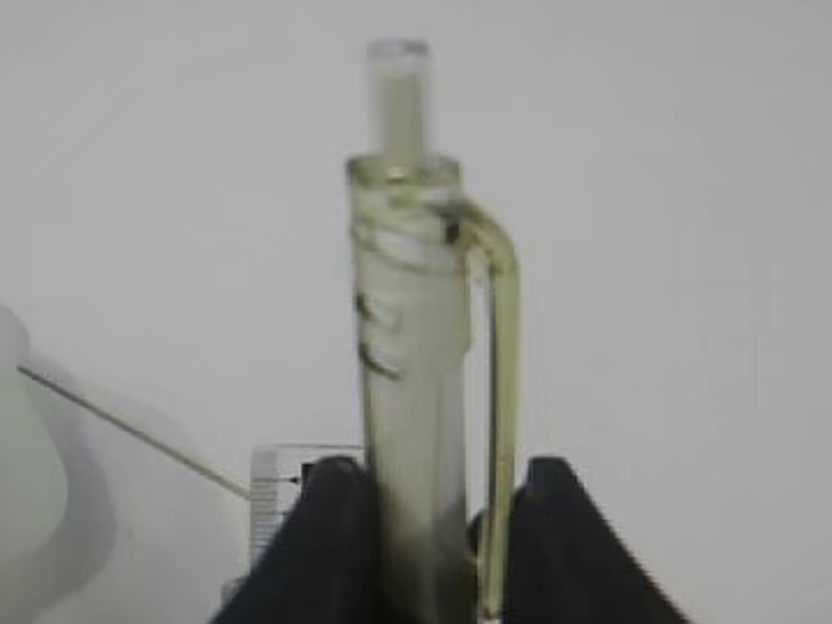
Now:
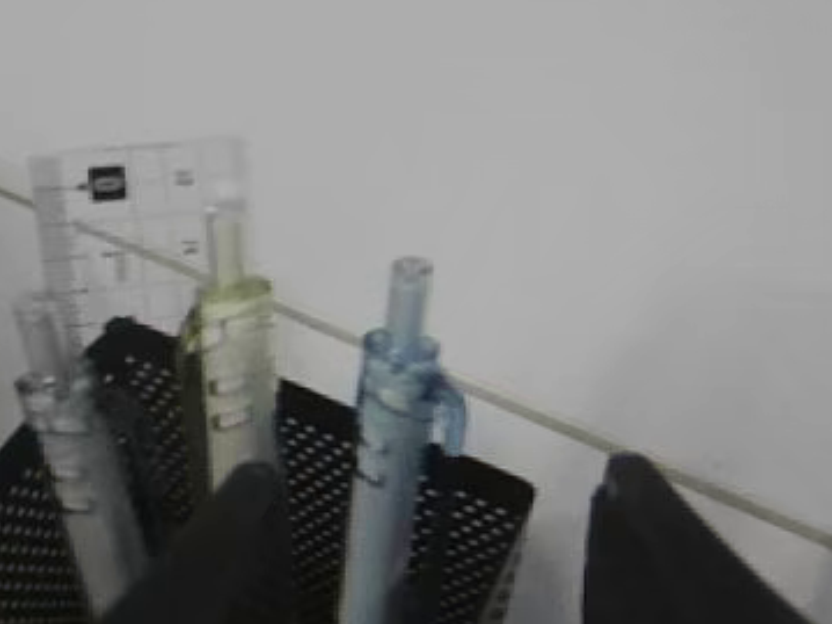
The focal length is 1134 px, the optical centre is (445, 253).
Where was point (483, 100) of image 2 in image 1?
[616, 388]
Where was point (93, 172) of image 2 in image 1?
[305, 467]
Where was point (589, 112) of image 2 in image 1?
[723, 408]
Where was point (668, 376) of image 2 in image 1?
out of view
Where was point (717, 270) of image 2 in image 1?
out of view
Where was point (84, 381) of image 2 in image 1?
out of view
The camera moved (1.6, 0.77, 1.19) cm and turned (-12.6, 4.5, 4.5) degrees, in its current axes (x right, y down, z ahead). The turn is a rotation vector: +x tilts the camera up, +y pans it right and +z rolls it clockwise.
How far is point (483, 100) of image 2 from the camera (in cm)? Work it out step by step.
Match in image 1: (616, 388)
Lens distortion: small
Without the rotation = (616, 388) rotated by (12.6, -4.5, -4.5) degrees = (526, 127)
Shift in x = 526 - 483 = 43 px
Pixels from centre = 526 - 445 = 81 px
Depth = (focal length * move right - pixels from centre * move ahead) / shift = (1134 * 1.6 - 81 * 1.19) / 43 = (1814.4 - 96.39) / 43 = 1718.01 / 43 = 40.0 cm
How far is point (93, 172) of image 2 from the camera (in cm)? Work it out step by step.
Match in image 1: (305, 467)
Lens distortion: small
Without the rotation = (305, 467) rotated by (12.6, -4.5, -4.5) degrees = (224, 230)
Shift in x = 224 - 93 = 131 px
Pixels from centre = 224 - 445 = -221 px
Depth = (focal length * move right - pixels from centre * move ahead) / shift = (1134 * 1.6 - (-221) * 1.19) / 131 = (1814.4 - (-262.99)) / 131 = 2077.39 / 131 = 15.9 cm
